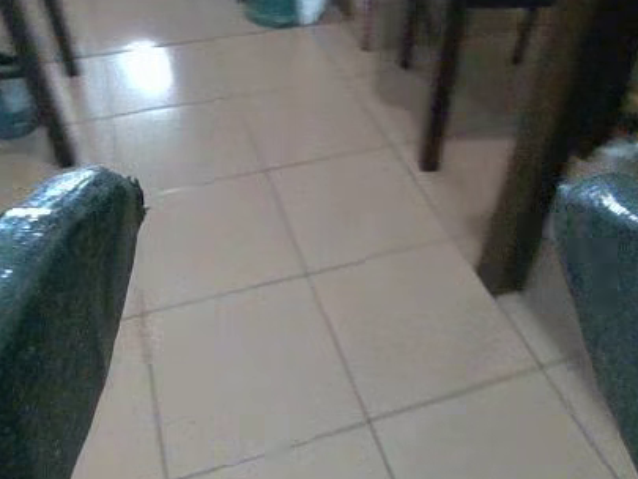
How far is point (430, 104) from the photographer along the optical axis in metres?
1.133

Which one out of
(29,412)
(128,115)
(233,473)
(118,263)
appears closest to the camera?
(29,412)

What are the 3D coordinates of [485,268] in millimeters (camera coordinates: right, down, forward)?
(268, 46, 1027)

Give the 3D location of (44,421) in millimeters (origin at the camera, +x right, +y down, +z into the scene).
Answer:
(-29, 19, 70)

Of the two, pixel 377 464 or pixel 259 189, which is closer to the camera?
pixel 377 464

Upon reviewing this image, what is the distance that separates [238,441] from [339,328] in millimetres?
222

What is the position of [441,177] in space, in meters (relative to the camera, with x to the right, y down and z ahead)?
(0.236, -0.120, 1.214)

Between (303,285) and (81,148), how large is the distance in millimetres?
557

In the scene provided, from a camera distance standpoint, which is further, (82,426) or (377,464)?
(377,464)

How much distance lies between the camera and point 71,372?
7.6 cm

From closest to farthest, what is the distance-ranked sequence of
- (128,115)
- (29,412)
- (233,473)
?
1. (29,412)
2. (233,473)
3. (128,115)

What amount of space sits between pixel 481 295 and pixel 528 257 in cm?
10.4

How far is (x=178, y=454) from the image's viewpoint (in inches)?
33.89

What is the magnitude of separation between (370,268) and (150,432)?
1.371 ft

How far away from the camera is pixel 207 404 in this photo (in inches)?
35.64

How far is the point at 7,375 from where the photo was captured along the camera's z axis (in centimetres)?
6.2

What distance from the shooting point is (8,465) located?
64 mm

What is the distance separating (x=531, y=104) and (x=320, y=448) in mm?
527

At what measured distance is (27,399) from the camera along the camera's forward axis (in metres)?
0.066

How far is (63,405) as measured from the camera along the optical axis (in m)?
0.075

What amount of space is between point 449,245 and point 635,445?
1030 mm

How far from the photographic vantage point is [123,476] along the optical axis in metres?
0.843
